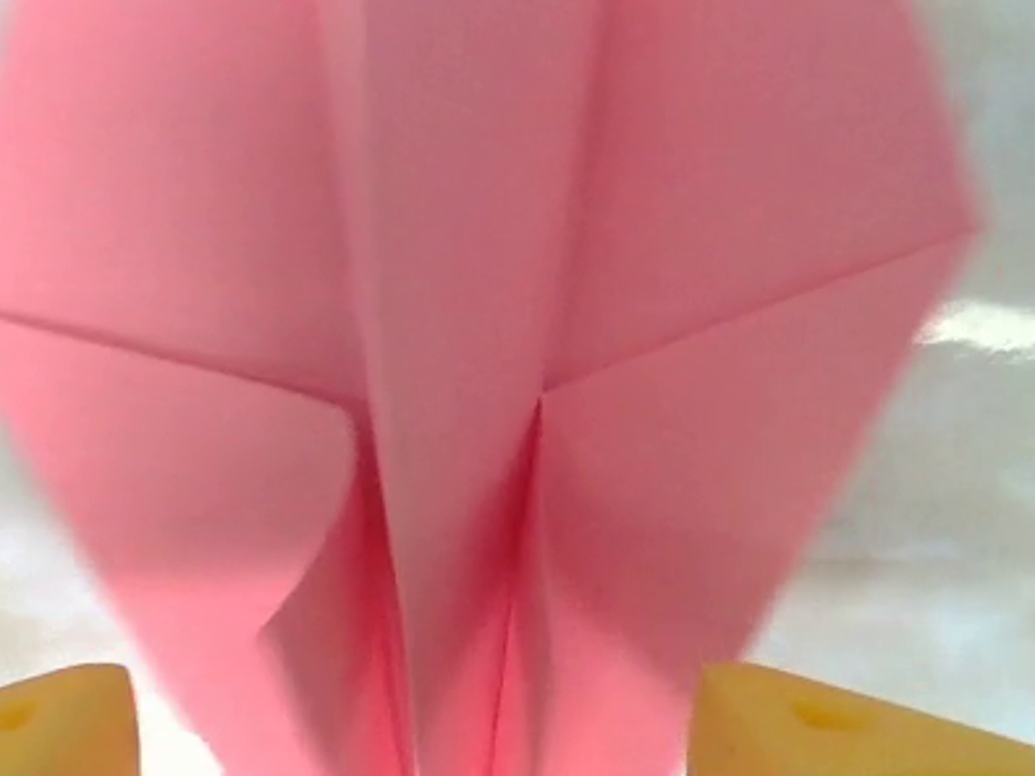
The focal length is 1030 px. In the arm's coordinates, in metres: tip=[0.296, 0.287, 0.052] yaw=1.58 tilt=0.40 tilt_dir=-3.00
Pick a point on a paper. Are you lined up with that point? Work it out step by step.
Paper: at (598, 310)
Where the gripper would land: (431, 572)
Offset right in the image ≈ 0.018 m
Offset up in the image ≈ 0.036 m
Image right, in the arm's axes = (cos(yaw), sin(yaw)) = (cos(1.58), sin(1.58)) = (-0.009, 1.000)
Image up, in the arm's axes = (-sin(yaw), cos(yaw)) = (-1.000, -0.009)
Move = offset right × image right + offset up × image up = 0.018 × (-0.009, 1.000) + 0.036 × (-1.000, -0.009) = (-0.036, 0.018) m
Goal = tip + move = (0.296, 0.287) + (-0.036, 0.018) = (0.260, 0.305) m
Distance to move = √((-0.036)² + 0.018²) = 0.040 m
Lined up (within 0.02 m)? 0.040 ≥ 0.02, so no
